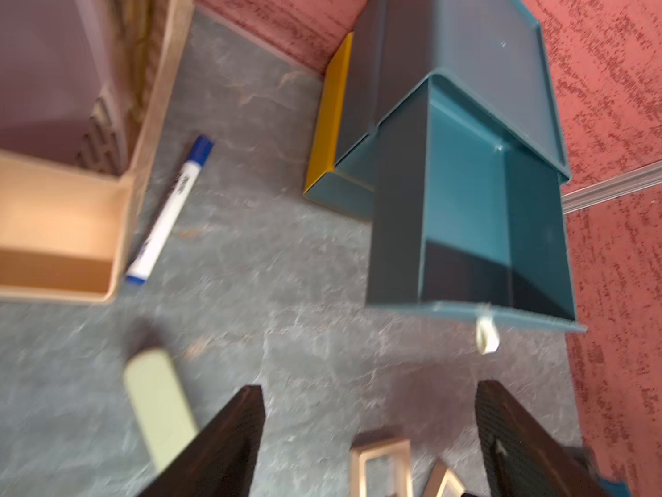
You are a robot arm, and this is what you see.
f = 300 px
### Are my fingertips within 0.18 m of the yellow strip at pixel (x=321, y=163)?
no

